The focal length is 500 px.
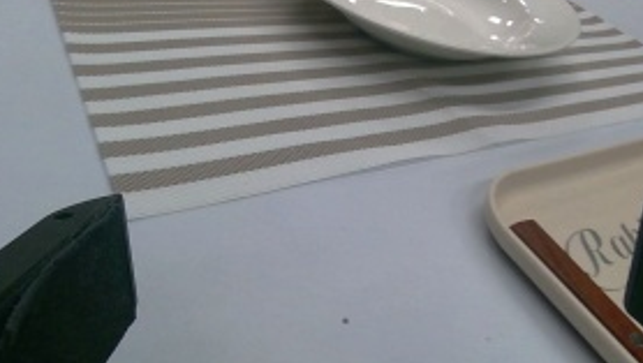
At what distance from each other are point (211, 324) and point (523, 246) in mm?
123

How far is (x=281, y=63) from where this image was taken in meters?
0.302

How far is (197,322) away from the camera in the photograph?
166 mm

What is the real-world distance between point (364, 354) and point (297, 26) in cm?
24.3

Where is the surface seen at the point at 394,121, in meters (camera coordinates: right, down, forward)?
(0.040, -0.033, 0.276)

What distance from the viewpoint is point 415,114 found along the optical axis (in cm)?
28.6

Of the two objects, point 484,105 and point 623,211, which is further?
point 484,105

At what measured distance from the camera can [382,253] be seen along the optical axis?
0.665ft

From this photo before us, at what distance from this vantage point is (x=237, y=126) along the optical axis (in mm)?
249

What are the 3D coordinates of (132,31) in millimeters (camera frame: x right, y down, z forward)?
(-111, -89, 301)

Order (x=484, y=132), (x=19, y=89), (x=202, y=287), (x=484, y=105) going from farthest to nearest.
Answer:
(x=484, y=105)
(x=484, y=132)
(x=19, y=89)
(x=202, y=287)

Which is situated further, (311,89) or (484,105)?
(484,105)

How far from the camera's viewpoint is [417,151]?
259 millimetres

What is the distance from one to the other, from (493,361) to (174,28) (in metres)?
0.258

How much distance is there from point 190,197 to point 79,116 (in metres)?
0.075

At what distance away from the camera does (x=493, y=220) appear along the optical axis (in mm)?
209

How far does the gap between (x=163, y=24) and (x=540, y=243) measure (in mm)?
250

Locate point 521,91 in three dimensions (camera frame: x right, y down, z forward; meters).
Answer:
(0.132, -0.059, 0.333)

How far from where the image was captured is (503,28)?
1.226ft

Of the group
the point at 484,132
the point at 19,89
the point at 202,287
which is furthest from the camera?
the point at 484,132

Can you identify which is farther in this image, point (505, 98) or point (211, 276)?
point (505, 98)

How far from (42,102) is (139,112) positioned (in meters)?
0.044

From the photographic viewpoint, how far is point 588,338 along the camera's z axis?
0.575 ft
